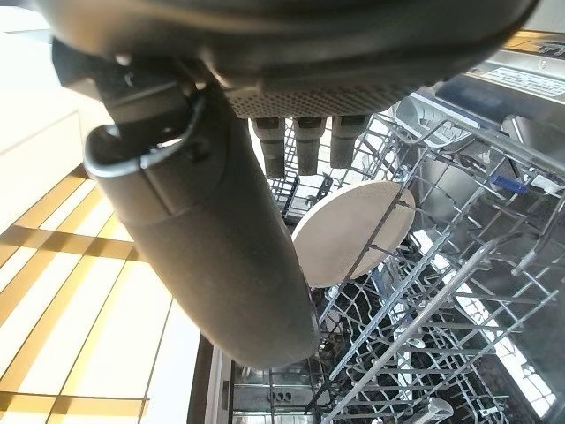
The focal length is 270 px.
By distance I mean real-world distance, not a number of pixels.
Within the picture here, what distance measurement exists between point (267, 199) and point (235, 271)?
19 mm

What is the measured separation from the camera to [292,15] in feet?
0.15

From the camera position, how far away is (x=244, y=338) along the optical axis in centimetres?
7.4

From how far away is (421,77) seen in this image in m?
0.07

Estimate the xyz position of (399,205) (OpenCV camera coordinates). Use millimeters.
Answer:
(168, -22, 381)

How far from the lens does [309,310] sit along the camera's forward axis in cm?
8.3

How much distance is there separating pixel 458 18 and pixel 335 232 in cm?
34.0

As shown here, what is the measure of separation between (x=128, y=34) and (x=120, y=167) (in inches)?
0.84

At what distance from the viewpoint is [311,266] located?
15.85 inches

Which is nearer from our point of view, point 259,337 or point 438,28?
point 438,28

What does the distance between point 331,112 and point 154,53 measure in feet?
0.20

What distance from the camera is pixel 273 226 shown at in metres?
0.07

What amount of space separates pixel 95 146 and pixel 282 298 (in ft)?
0.18

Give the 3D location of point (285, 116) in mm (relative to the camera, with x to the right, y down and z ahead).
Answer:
(1, -39, 98)

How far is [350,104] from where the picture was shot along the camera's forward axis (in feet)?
0.28

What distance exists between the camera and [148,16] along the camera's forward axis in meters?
0.04

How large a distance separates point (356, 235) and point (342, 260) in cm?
4.8

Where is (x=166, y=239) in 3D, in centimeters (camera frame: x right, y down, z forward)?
(-2.4, 0.4, 5.5)

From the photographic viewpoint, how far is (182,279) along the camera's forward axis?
0.06 meters

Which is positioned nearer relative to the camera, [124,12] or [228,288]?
[124,12]

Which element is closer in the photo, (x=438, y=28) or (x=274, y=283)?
(x=438, y=28)
